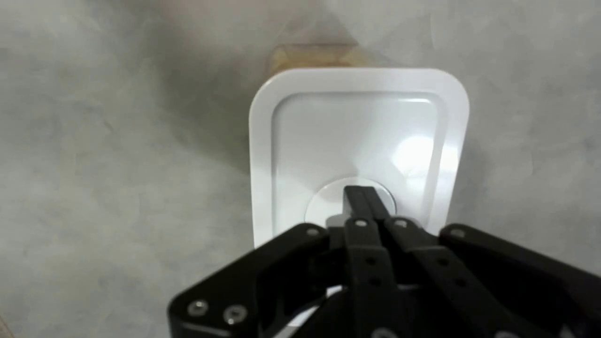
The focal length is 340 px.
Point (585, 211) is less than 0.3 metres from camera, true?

no

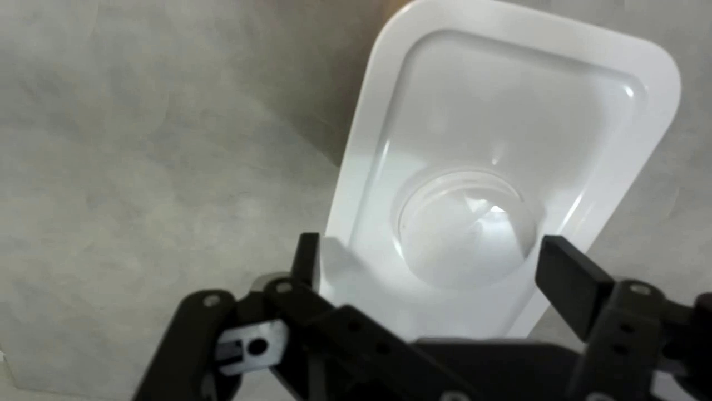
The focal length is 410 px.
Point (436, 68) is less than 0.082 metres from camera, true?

no

